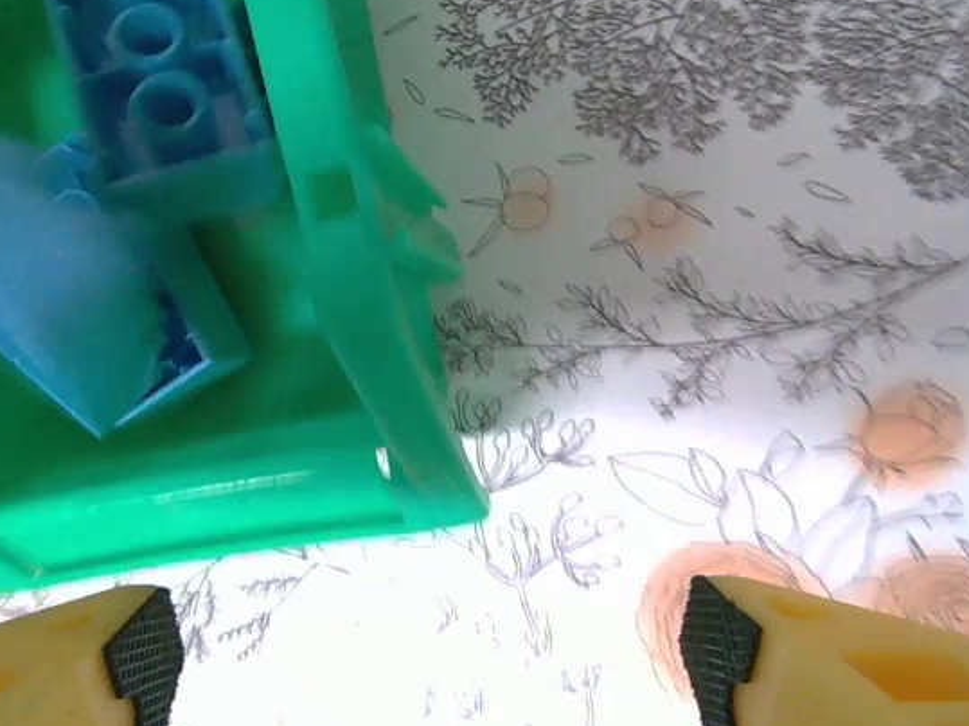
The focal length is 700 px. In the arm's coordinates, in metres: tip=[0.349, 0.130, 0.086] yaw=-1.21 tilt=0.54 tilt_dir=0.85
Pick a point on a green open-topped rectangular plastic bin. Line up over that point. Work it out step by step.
Green open-topped rectangular plastic bin: pixel (328, 441)
Going straight down, the gripper lands at: (512, 507)
Gap right in the picture ≈ -0.029 m
Gap up in the picture ≈ 0.019 m
Picture right, in the arm's axes = (cos(yaw), sin(yaw)) = (cos(-1.21), sin(-1.21)) = (0.353, -0.936)
Picture up, in the arm's axes = (-sin(yaw), cos(yaw)) = (0.936, 0.353)
Move = gap right * picture right + gap up * picture up = -0.029 * (0.353, -0.936) + 0.019 * (0.936, 0.353) = (0.008, 0.034) m
Target = tip + move = (0.349, 0.130) + (0.008, 0.034) = (0.357, 0.164) m
Distance to move = sqrt(0.008^2 + 0.034^2) = 0.035 m
Already lined up (within 0.02 m)? 0.035 >= 0.02, so no
